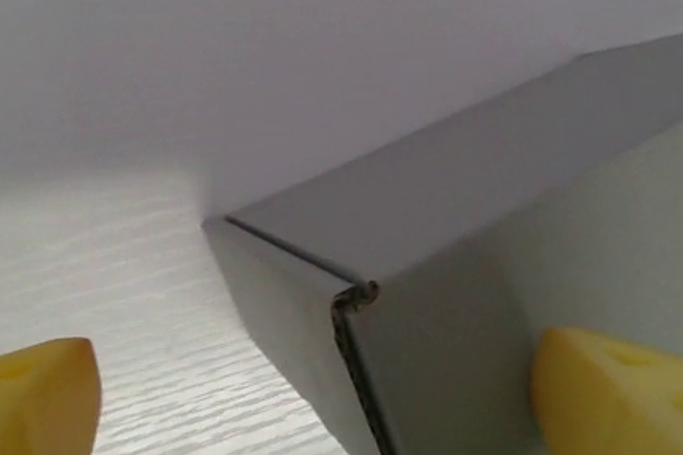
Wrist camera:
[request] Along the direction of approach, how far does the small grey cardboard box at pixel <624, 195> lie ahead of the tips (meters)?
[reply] 0.026 m in the pointing direction.
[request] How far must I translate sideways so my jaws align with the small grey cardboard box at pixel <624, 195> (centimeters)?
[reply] 5.5 cm right, roughly.
